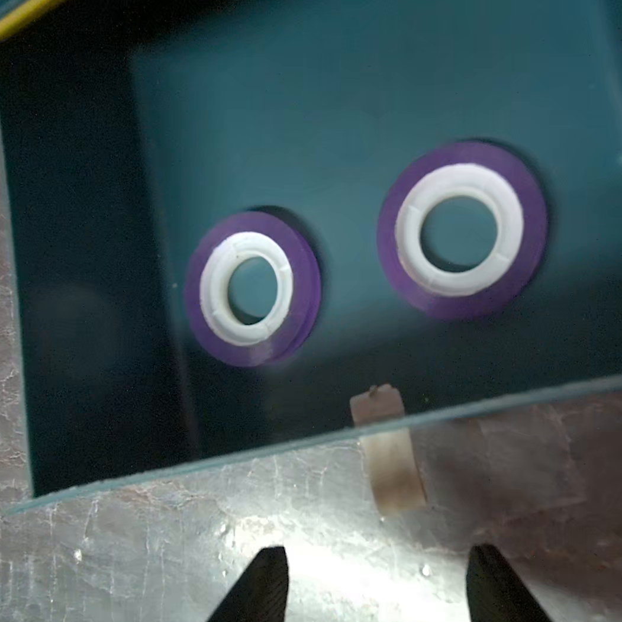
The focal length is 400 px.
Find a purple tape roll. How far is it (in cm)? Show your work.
Pixel: (475, 170)
Opposite edges: (391, 187), (534, 272)
Apparent size = √((534 − 391)² + (272 − 187)²) = 166 px
True size ≈ 5.5 cm
Distance from the camera = focal length × true size / apparent size = 400 × 5.5 / 166 = 13.3 cm
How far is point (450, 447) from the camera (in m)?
0.136
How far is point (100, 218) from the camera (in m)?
0.144
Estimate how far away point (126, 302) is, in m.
0.147
